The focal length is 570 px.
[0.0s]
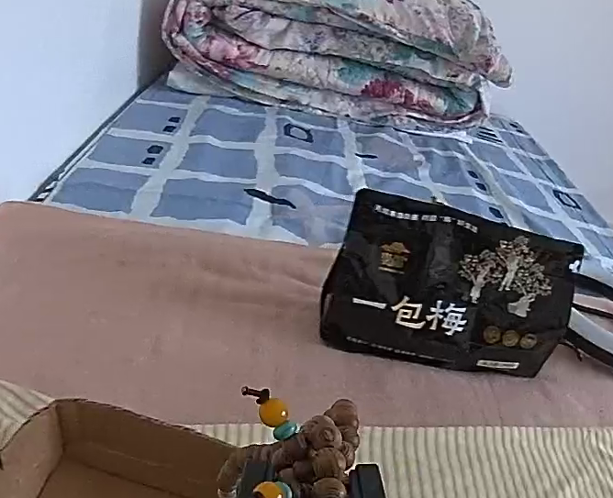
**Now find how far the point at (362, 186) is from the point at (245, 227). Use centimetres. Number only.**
28.0

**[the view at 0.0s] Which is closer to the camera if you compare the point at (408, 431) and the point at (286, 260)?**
point at (408, 431)

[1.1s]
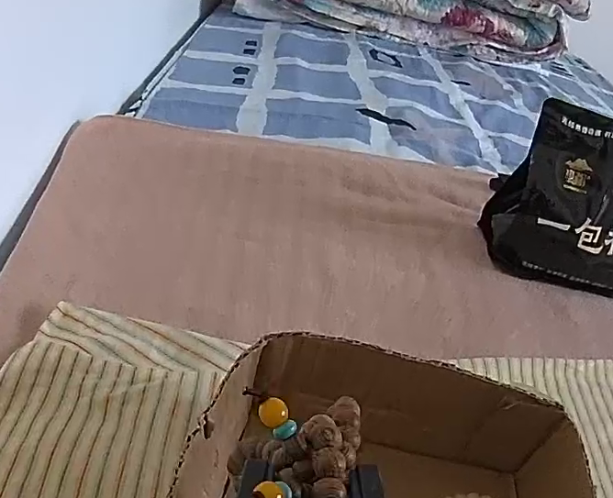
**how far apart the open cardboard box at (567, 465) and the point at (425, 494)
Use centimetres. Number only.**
7.5

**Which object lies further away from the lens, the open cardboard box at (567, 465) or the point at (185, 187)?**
point at (185, 187)

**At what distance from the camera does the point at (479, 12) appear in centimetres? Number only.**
107.1

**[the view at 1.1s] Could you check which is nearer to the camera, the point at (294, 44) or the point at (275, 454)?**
point at (275, 454)

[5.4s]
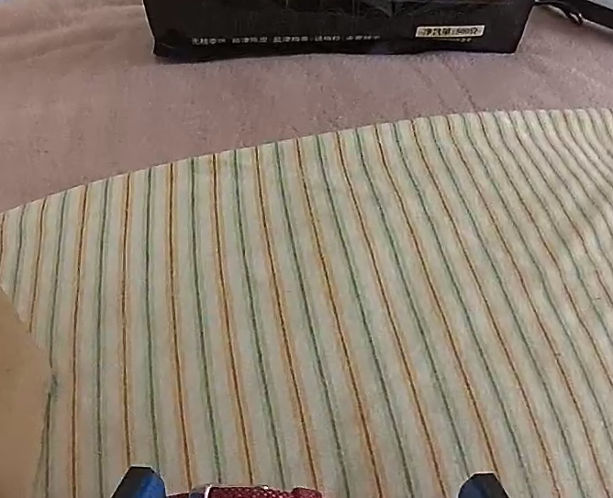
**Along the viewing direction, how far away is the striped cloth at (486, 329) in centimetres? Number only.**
19.7

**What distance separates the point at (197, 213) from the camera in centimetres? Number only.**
23.1

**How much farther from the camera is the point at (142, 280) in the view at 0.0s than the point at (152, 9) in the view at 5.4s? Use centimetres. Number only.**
25.4

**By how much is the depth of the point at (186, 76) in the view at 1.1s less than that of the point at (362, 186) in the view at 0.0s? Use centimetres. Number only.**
15.0

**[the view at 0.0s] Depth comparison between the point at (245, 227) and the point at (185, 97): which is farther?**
point at (185, 97)

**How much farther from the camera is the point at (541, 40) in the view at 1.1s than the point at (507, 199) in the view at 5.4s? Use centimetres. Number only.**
85.6

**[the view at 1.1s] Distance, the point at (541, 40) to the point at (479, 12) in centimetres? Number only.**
15.5

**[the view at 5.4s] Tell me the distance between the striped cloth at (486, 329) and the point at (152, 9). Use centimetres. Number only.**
24.6

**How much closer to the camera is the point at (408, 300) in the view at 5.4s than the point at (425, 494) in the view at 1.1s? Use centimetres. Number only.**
6.2

